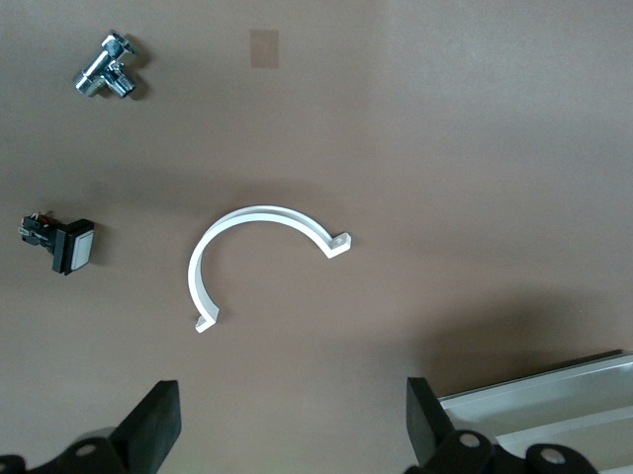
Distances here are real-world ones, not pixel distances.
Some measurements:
Tell me how far it is between the point at 102,249 and the point at 333,160. Roughly is fine.
Roughly 10 in
what depth is the point at 165,79 at
Roughly is fine.
Roughly 13 in
Estimate how far from the lens the point at 304,425 is. Roughly is fine.
Roughly 21 in
Is the point at 577,311 at less than 30 in from the camera? True or false?
True
need distance the point at 304,425 to the point at 165,79
Roughly is fine.
Roughly 18 in
What's the depth to the point at 607,365? Roughly is fine.
Roughly 19 in
